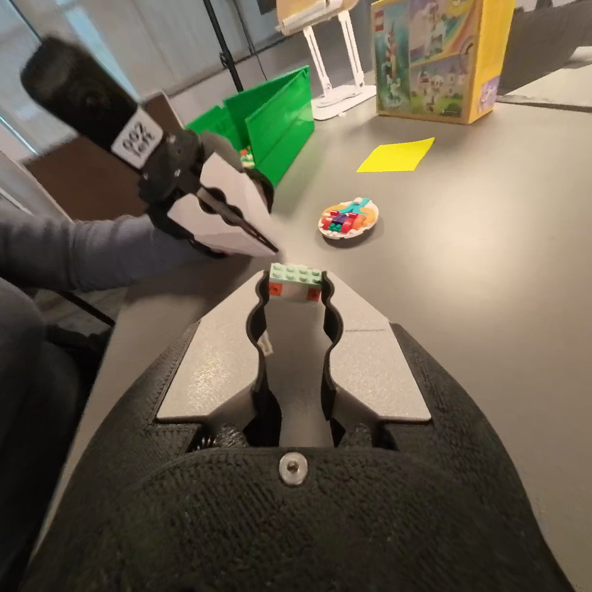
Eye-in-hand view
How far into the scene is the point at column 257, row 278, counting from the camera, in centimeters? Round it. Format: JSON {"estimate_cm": 12}
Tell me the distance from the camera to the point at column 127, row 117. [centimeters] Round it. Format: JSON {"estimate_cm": 19}
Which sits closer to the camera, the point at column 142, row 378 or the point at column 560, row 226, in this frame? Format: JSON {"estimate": "point at column 142, row 378"}
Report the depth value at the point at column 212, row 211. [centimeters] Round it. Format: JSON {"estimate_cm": 19}
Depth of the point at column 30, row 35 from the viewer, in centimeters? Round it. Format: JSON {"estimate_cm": 194}
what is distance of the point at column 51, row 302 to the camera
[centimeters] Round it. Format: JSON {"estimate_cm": 205}
